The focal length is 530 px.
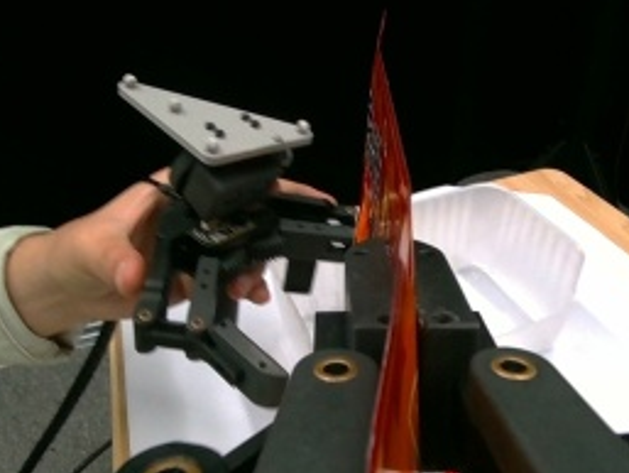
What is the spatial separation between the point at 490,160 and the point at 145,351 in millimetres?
1488

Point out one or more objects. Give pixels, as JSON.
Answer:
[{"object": "bag", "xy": [383, 155]}]

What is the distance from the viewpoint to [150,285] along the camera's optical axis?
246 millimetres

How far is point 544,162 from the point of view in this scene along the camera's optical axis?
1.596 m

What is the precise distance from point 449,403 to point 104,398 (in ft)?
4.442

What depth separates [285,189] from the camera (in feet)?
1.038

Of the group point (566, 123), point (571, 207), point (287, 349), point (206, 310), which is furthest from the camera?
point (566, 123)

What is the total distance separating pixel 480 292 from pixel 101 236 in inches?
13.89

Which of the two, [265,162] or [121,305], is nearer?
[265,162]

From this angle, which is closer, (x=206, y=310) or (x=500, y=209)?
(x=206, y=310)

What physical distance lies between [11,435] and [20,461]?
0.083 metres

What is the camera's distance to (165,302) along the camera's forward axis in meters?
0.243

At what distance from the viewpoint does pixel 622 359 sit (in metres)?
0.431

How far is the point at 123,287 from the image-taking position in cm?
27.0

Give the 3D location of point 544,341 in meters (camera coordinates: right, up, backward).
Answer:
(0.190, -0.087, -0.428)

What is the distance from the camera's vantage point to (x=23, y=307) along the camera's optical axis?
0.321 metres

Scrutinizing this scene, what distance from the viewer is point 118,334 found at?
500 millimetres

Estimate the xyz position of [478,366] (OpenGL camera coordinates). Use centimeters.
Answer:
(2.1, -1.7, -6.8)
